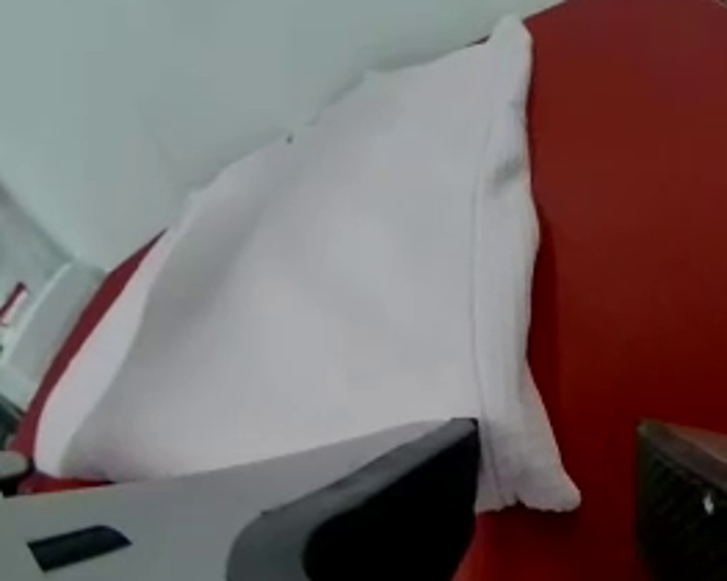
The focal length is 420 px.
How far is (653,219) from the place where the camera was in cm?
13.3

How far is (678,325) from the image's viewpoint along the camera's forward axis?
107 millimetres

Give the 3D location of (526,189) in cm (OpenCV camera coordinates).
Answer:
(7.3, -4.6, 17.9)

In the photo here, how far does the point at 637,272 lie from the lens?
128 mm

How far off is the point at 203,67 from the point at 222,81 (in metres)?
0.035

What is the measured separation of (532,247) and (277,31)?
0.506 meters

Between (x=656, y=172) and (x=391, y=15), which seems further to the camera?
(x=391, y=15)

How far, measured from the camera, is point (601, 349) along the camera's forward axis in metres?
0.124

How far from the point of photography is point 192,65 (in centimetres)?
58.0

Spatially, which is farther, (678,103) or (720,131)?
(678,103)

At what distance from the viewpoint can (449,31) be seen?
1.442ft

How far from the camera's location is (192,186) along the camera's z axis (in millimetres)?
744

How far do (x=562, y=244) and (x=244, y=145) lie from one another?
59.6 centimetres

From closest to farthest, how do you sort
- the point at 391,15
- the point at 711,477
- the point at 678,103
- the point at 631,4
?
the point at 711,477 < the point at 678,103 < the point at 631,4 < the point at 391,15

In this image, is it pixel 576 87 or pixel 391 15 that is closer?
pixel 576 87

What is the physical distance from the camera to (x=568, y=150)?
0.188 m

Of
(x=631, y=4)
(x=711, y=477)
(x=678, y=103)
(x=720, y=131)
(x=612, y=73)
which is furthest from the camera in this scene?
(x=631, y=4)

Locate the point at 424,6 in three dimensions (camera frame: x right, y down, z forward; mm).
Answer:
(48, -329, 428)

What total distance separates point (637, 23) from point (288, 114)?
477mm

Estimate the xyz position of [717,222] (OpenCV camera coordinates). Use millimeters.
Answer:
(125, -22, 112)

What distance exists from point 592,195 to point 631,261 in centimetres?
4.3

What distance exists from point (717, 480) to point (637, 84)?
22.8cm

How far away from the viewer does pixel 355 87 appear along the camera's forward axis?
526 mm
